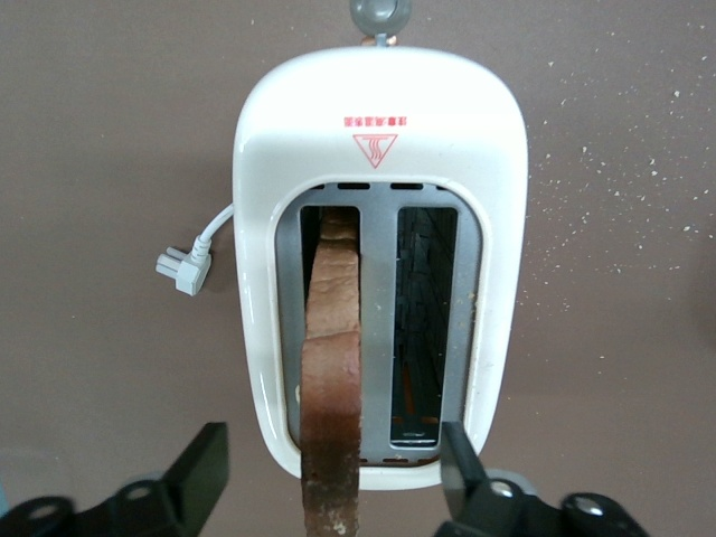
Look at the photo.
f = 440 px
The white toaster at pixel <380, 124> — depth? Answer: 0.165 m.
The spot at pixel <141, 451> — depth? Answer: 0.438 m.
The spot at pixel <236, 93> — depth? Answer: 0.312 m.
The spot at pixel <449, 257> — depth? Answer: 0.193 m.
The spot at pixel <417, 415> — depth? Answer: 0.231 m.
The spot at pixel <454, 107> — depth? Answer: 0.164 m.
